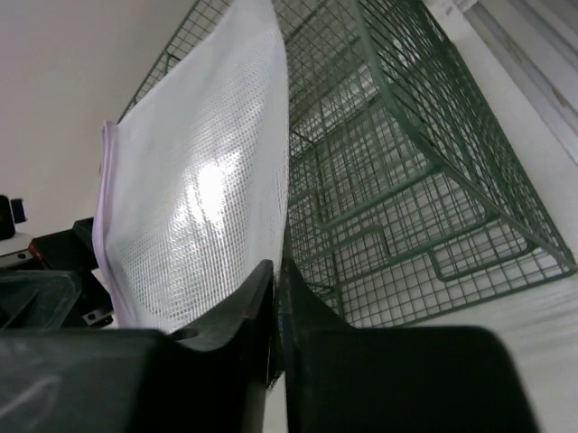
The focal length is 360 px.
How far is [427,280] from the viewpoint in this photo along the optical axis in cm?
34.7

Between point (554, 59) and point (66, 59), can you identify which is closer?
point (554, 59)

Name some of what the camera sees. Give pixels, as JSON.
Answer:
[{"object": "rack", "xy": [406, 180]}]

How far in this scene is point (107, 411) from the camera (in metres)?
0.029

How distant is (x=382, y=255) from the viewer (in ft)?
1.293

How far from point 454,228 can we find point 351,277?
0.412 feet

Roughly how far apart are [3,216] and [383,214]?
1.221 feet

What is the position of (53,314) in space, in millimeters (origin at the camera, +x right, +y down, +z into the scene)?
(-158, 63, 235)

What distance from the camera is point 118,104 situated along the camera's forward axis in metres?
0.592

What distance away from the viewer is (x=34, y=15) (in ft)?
1.546

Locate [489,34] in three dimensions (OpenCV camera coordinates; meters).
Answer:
(0.219, -0.204, 0.389)

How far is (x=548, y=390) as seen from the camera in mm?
254

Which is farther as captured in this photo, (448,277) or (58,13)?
(58,13)

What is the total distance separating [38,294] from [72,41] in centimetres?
42.5

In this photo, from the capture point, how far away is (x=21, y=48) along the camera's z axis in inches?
19.83

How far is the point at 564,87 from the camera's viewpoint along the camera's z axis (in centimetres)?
31.6

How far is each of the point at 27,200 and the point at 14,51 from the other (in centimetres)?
36.5

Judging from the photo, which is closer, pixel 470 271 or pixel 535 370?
pixel 535 370
